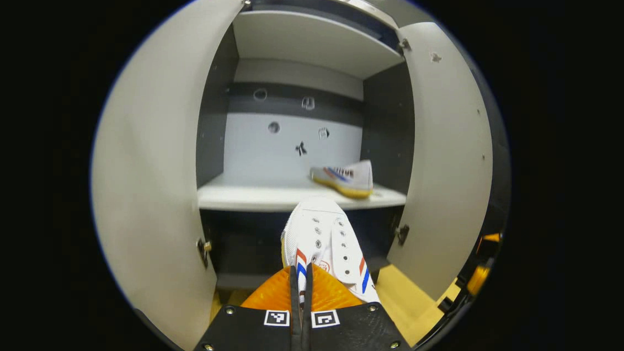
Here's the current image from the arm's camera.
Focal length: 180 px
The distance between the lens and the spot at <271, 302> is 7.4cm.
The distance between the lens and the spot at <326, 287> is 9.1cm.
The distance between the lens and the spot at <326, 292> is 8.6cm.
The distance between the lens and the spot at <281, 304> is 7.3cm.
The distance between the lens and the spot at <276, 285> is 9.2cm.
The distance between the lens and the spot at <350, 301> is 7.6cm.
